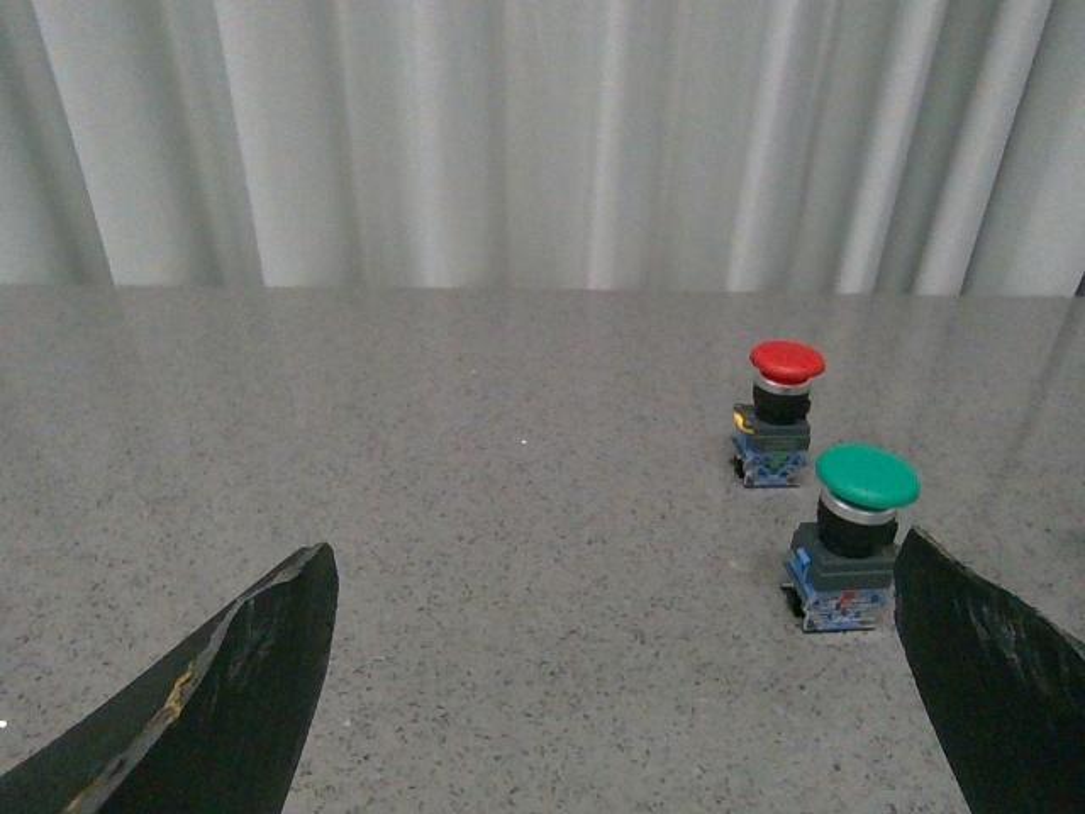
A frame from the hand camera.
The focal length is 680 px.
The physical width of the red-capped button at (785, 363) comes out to 37 mm.
